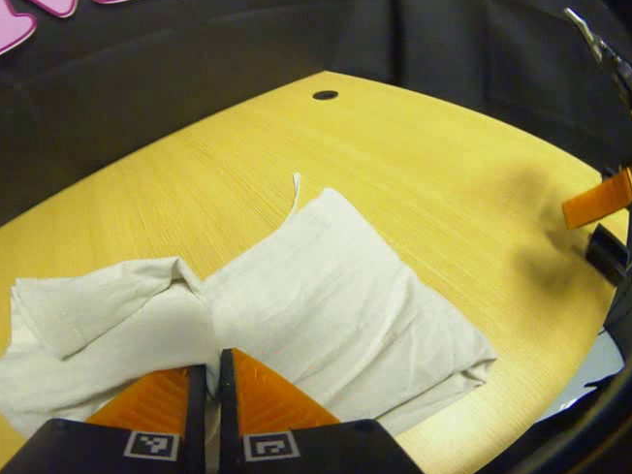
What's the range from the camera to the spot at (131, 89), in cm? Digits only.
36.5
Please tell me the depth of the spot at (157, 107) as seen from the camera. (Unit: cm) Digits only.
42.6
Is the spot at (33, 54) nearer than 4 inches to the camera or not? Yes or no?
no
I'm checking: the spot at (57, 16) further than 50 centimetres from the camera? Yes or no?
no
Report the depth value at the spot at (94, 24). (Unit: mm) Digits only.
242
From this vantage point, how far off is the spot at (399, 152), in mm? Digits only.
399
